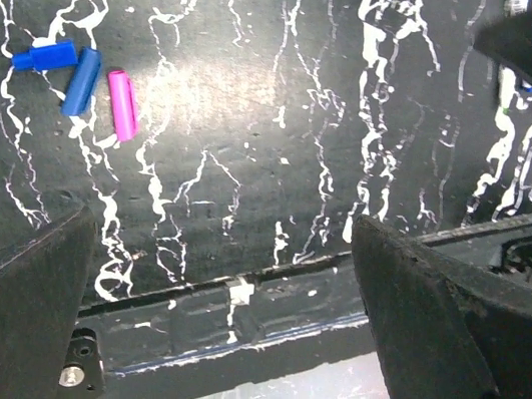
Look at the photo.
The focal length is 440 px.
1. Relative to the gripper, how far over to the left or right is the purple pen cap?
left by 0.061 m
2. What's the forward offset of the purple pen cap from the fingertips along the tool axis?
0.115 m
